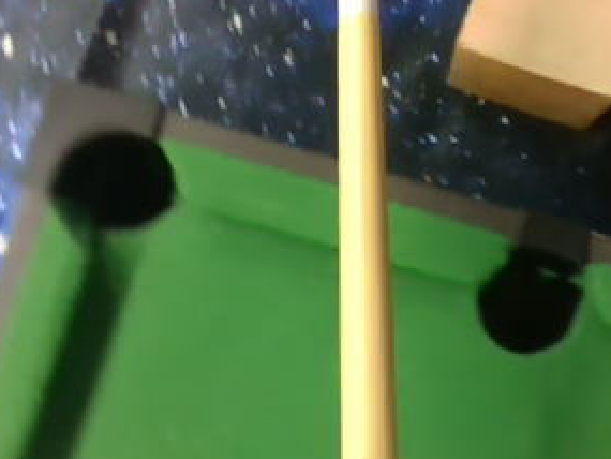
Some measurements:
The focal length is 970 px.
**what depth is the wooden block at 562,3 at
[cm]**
32.0cm

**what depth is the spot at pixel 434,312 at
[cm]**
32.2cm

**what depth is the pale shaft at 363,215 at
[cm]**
18.6cm

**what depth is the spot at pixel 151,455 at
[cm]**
32.7cm

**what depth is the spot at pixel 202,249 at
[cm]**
33.1cm

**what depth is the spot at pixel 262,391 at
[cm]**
32.6cm

